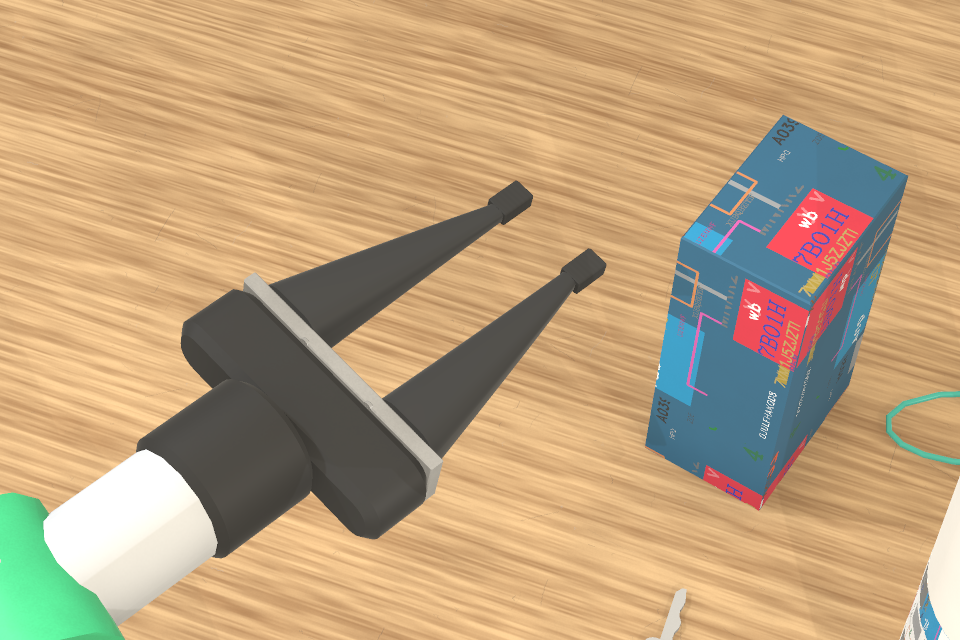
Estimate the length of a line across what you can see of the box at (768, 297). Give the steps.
Actual size ≈ 17.9 cm
Edges: (715, 486), (816, 131)
Size in the image = √((816 − 715)² + (486 − 131)²) = 369 px
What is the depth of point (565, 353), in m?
1.111
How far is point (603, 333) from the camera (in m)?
1.120
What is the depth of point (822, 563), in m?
1.040
